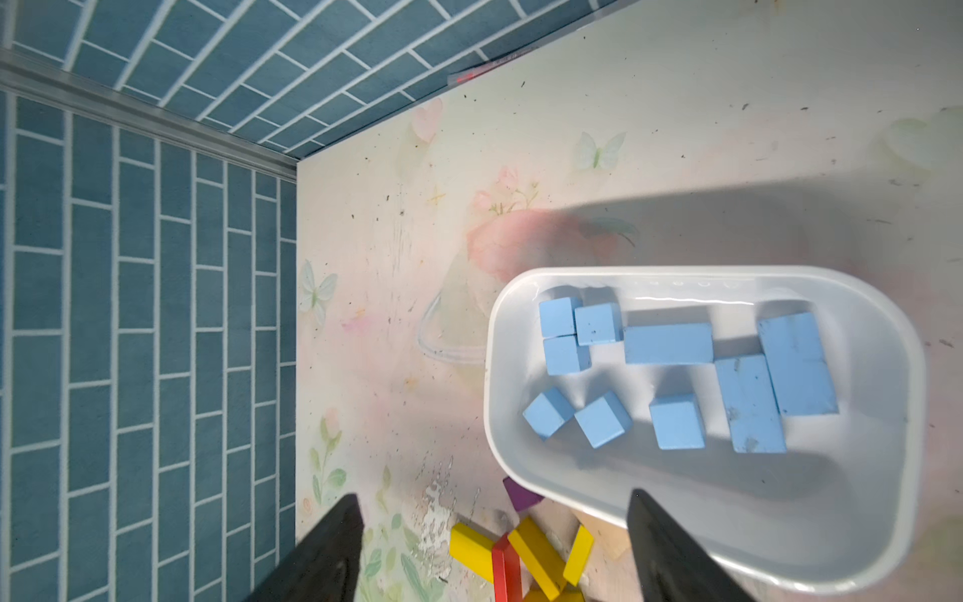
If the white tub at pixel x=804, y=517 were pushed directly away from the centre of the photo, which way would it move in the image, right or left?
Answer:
right
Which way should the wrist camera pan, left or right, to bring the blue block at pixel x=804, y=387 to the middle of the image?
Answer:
right
